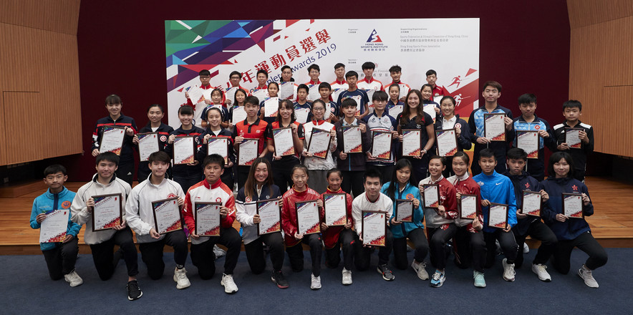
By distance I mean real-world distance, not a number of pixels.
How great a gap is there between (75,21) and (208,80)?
2.86 meters

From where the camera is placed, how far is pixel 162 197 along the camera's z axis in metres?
3.65

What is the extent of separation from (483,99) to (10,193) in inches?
313

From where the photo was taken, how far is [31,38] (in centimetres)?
675

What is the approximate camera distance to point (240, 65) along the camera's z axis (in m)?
7.32

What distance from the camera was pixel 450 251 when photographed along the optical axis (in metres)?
4.11

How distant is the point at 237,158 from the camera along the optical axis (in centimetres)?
453

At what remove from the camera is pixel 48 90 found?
279 inches

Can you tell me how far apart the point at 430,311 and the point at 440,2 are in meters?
5.92

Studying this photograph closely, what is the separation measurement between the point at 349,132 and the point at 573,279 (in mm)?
2433

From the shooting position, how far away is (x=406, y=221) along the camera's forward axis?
371 centimetres

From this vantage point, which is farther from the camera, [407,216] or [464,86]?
[464,86]

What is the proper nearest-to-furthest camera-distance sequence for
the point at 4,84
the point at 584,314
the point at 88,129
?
1. the point at 584,314
2. the point at 4,84
3. the point at 88,129

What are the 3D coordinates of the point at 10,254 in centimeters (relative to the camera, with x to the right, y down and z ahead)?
(-319, 101, 435)

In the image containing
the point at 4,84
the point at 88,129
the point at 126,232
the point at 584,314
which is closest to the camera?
the point at 584,314

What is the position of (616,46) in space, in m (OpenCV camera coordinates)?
(4.87, -1.81, 6.77)

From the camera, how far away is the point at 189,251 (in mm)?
4441

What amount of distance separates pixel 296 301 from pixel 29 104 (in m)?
5.97

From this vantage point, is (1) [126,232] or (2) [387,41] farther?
(2) [387,41]

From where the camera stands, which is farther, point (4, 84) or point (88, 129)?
point (88, 129)

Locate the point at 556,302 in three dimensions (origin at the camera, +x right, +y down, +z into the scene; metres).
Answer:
(1.85, 1.12, 3.21)

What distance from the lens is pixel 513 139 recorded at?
14.7 ft

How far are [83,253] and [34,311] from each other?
1255mm
